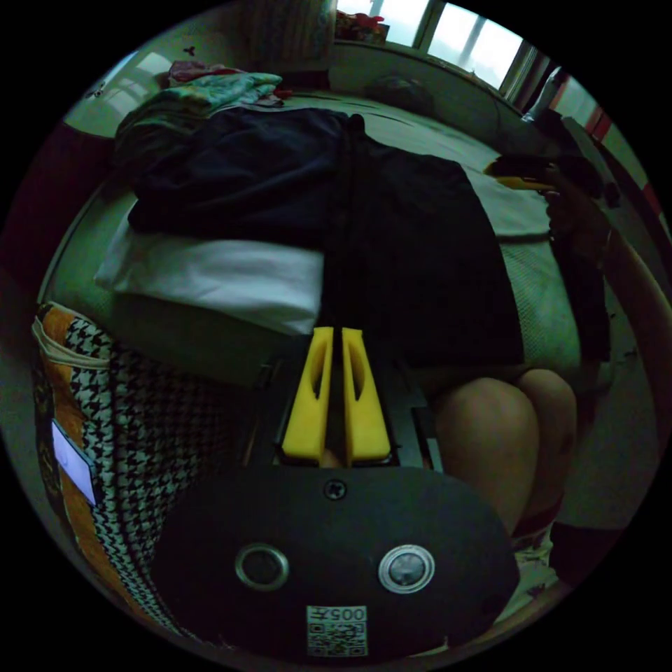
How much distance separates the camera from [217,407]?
1.832ft

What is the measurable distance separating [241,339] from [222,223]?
17.1 cm

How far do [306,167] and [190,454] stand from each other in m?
0.756

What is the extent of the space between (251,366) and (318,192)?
296 mm

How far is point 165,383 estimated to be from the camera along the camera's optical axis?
13.91 inches

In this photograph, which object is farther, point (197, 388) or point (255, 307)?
point (197, 388)

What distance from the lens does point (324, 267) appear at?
0.276 m

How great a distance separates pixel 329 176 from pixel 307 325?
10.28 inches

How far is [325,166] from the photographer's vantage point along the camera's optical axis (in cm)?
25.7

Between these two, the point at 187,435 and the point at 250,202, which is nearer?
the point at 250,202

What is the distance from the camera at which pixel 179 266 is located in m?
0.211

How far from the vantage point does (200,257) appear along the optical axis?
0.718 feet

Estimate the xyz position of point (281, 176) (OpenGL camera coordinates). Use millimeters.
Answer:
(-92, 264, -239)

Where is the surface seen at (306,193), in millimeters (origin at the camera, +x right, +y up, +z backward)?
(-51, 233, -255)

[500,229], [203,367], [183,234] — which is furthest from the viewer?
[500,229]

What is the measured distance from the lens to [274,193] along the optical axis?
0.775 feet

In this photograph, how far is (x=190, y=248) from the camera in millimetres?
214

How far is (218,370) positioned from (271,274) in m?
0.176

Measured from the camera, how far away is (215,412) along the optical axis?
1.787 feet

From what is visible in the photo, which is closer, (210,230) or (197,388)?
(210,230)

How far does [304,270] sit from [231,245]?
0.374 ft

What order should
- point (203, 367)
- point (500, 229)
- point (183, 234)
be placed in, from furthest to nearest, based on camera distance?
point (500, 229), point (203, 367), point (183, 234)

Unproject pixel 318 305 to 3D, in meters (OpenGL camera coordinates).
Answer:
(-0.029, 0.049, -0.258)
